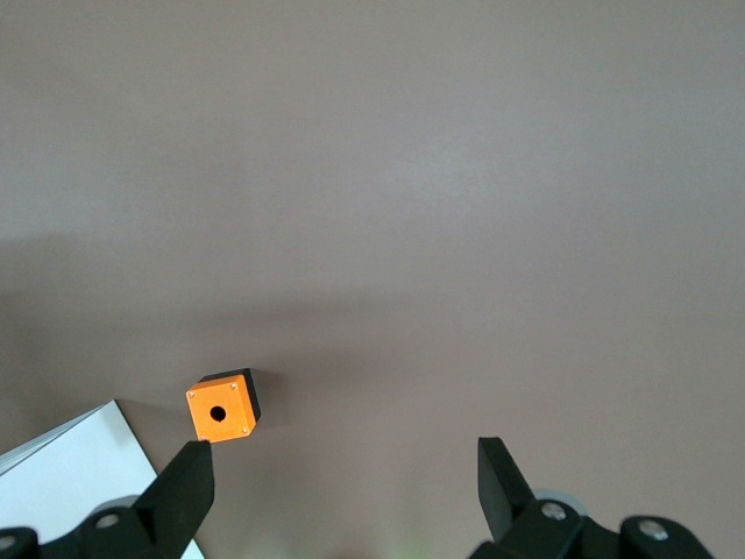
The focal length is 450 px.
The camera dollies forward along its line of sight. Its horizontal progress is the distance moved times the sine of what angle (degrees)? 8 degrees.
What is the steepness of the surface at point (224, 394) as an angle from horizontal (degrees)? 2 degrees.
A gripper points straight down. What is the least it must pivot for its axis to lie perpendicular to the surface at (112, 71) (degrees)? 0 degrees.
